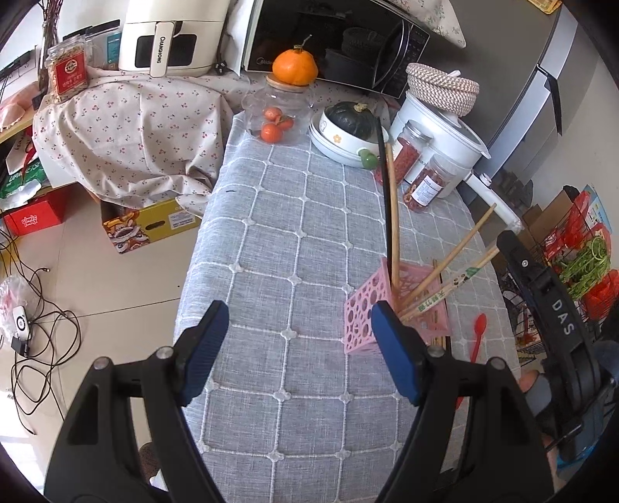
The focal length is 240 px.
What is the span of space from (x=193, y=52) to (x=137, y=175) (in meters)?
0.298

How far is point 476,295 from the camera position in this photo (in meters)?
0.360

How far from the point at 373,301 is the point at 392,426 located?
0.536ft

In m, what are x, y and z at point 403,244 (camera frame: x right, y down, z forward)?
(0.177, 0.002, 0.378)

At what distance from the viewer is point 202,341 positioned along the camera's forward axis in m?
0.080

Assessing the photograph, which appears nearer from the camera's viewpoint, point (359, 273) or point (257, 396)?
point (257, 396)

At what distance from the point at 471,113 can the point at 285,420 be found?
83.6cm

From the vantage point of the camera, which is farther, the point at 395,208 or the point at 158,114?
the point at 158,114

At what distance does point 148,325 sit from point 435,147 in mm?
742

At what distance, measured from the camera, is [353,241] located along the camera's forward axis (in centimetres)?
34.9

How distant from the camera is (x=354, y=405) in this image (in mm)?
212

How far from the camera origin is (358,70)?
0.456m

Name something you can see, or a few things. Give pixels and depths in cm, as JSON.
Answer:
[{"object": "pink basket", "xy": [361, 313], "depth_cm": 23.3}, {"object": "orange", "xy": [294, 66], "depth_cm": 31.5}, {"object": "table", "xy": [279, 240], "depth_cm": 31.3}, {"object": "red spoon", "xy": [479, 336], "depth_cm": 29.8}, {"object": "black chopstick", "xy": [384, 173], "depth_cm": 15.9}, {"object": "dark squash", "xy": [350, 120], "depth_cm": 40.5}]

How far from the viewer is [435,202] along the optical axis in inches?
19.11

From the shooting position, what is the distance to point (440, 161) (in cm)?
36.3

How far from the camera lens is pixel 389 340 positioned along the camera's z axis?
8.8cm

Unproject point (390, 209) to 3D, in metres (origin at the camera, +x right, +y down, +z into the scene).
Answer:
(0.070, -0.026, 0.173)

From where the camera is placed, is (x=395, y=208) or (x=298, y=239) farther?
(x=298, y=239)
